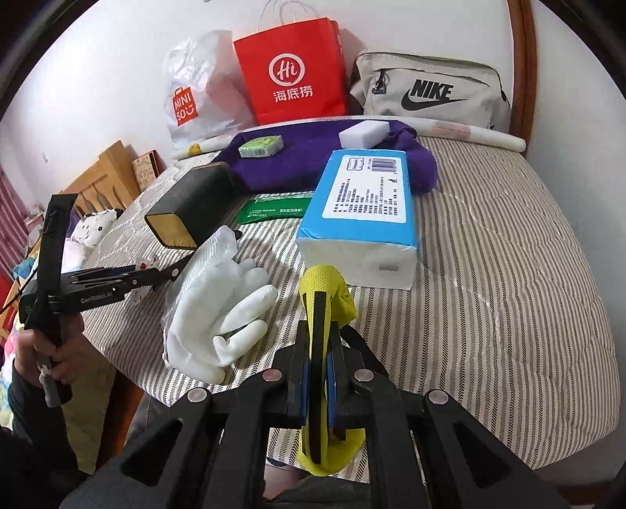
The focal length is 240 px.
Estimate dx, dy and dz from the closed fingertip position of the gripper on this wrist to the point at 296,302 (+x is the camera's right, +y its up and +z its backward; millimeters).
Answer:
(-20, 5, -80)

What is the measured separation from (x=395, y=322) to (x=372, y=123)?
1.110ft

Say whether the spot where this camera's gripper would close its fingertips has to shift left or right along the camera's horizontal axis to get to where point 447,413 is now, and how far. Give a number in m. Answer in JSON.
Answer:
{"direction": "right", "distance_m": 0.038}

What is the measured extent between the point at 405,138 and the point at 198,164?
0.472 m

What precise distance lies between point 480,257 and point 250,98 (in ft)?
2.093

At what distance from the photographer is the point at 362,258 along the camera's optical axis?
174 millimetres

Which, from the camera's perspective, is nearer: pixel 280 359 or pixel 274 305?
pixel 280 359

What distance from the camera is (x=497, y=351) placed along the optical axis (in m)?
0.146

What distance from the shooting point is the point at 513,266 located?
0.190m

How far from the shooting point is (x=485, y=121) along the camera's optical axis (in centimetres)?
35.1

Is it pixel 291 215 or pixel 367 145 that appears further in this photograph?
pixel 367 145

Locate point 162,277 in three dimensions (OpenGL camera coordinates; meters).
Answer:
(-0.190, -0.013, -0.251)

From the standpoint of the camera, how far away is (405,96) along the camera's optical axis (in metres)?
0.378

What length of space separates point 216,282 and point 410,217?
161 mm

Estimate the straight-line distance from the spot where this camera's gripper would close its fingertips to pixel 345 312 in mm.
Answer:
18

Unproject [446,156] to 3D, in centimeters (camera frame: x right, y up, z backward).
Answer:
(22.2, 18.9, -34.3)

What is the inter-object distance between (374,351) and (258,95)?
0.600 metres

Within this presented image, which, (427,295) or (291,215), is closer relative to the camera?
(427,295)

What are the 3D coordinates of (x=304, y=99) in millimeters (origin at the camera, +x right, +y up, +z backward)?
(-31, 387, -460)

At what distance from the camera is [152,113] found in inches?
23.94

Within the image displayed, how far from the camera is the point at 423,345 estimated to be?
0.541 ft

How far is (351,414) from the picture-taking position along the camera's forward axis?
6.3 centimetres

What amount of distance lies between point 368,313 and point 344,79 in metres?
0.526

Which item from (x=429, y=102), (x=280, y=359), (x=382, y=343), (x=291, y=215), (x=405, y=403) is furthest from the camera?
(x=429, y=102)

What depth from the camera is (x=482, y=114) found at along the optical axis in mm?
342

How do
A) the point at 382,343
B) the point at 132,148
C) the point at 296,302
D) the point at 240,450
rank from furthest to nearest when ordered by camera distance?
the point at 132,148 > the point at 296,302 > the point at 382,343 > the point at 240,450

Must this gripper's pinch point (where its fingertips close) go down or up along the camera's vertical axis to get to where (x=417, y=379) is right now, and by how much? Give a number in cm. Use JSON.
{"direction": "down", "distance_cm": 4.5}
